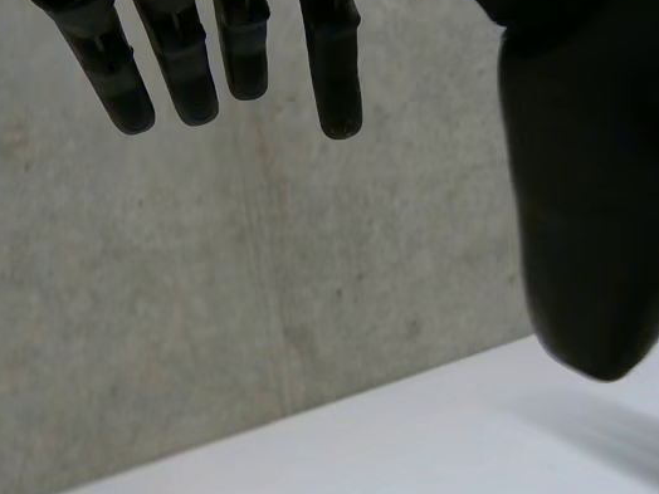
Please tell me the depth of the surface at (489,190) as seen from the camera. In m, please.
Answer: Around 0.792 meters.
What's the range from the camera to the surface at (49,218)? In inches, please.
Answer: Around 21.9 inches.
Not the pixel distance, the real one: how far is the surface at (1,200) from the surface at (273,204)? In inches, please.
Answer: Around 12.1 inches.
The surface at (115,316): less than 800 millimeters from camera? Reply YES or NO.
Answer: YES.
